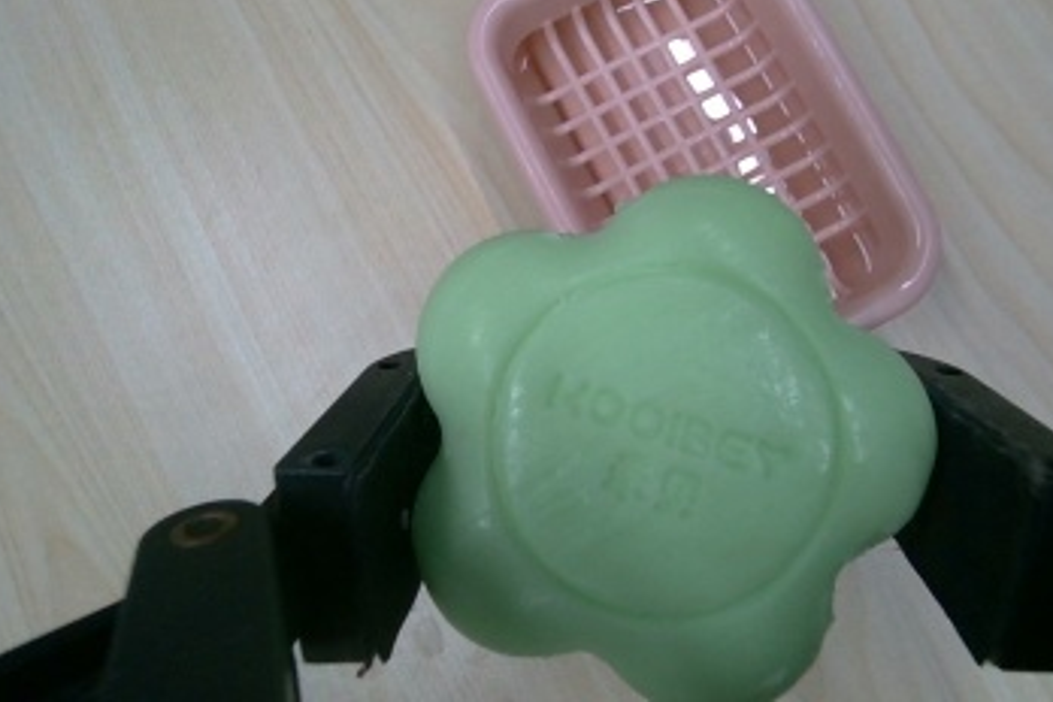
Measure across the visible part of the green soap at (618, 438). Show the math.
Real size ~ 5.6 cm
Endpoints: (447, 435), (934, 444)
Size in the image = sqrt((934 - 447)**2 + (444 - 435)**2) = 487 px
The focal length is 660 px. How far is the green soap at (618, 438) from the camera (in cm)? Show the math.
Distance = focal length * real size / size in the image = 660 * 5.6 / 487 = 7.6 cm
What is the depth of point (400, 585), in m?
0.077
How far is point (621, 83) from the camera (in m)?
0.180
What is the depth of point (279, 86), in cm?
20.1
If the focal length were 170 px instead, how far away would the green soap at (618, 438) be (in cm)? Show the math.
Distance = focal length * real size / size in the image = 170 * 5.6 / 487 = 2.0 cm
